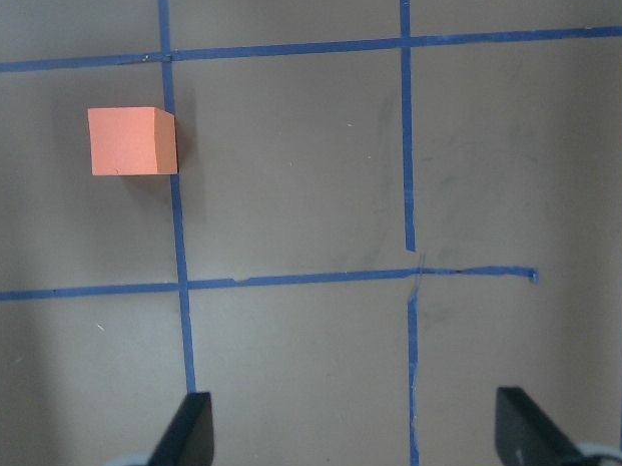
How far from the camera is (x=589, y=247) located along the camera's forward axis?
491 millimetres

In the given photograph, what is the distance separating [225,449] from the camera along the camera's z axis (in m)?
0.522

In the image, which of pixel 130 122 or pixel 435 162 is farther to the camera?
pixel 435 162

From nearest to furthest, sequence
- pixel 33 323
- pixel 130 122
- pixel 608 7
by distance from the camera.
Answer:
pixel 130 122
pixel 608 7
pixel 33 323

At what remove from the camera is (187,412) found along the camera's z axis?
13.1 cm

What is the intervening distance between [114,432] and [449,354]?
38.2 cm

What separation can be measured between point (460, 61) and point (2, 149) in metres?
0.480

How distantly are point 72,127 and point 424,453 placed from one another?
1.699 feet

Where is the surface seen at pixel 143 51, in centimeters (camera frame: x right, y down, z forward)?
(-16.9, -18.3, 47.1)

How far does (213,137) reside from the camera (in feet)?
1.578

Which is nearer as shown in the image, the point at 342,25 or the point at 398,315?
the point at 342,25

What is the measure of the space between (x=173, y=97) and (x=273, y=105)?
10.3cm

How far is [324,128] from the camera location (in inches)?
18.86

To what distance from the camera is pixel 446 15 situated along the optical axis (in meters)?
0.464

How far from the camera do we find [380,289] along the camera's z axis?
49.9 centimetres

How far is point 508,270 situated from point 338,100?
0.254 m

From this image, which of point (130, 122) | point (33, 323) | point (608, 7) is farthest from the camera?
point (33, 323)

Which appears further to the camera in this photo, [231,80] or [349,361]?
[349,361]

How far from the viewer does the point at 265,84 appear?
474 millimetres

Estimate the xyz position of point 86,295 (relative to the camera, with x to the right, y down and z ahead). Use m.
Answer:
(-0.241, 0.067, 0.501)

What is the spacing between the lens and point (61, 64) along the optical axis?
1.553ft

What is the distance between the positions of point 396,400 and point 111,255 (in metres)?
0.347

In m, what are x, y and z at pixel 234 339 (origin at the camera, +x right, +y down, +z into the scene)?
(-0.083, 0.116, 0.506)
